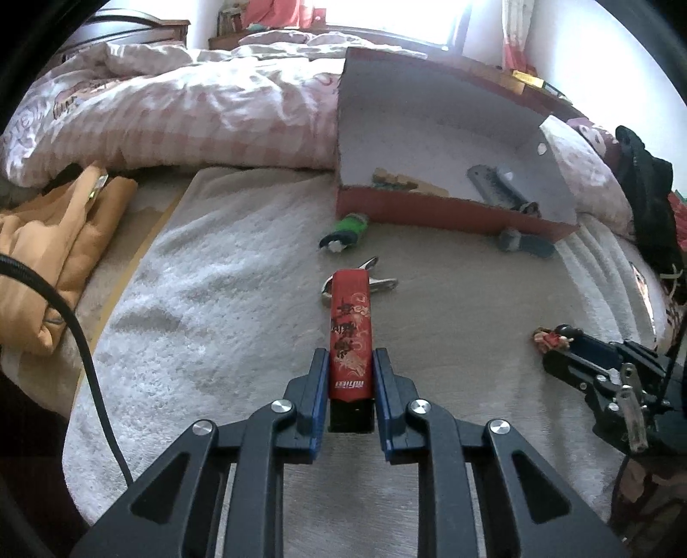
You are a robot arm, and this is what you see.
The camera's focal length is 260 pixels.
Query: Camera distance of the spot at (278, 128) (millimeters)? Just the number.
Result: 236
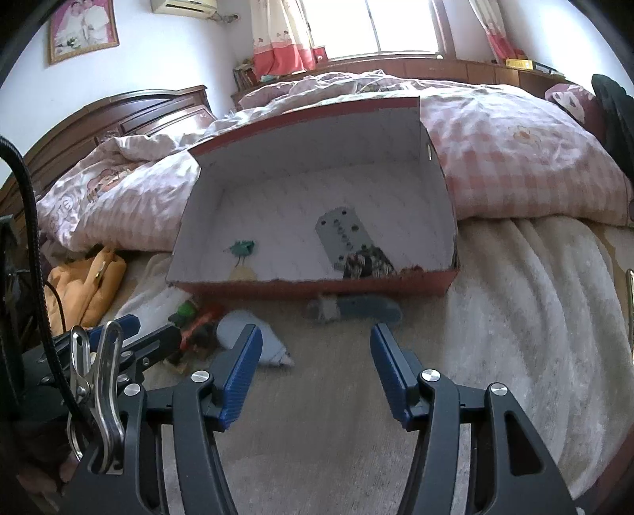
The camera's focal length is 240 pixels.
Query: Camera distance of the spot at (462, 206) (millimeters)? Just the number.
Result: 220
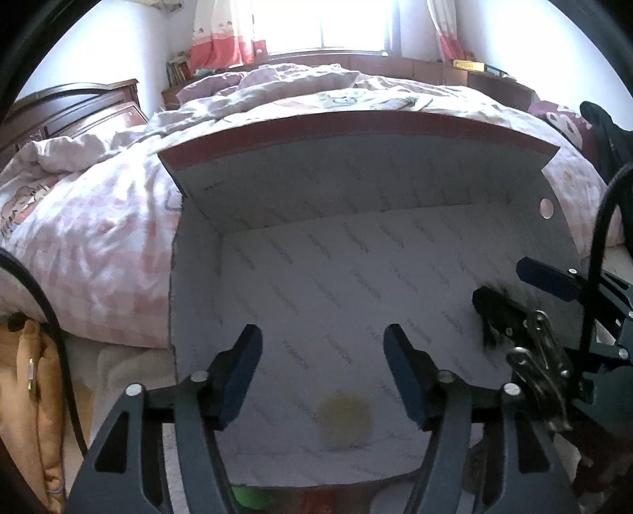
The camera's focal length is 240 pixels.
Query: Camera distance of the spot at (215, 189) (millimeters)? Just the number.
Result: 127
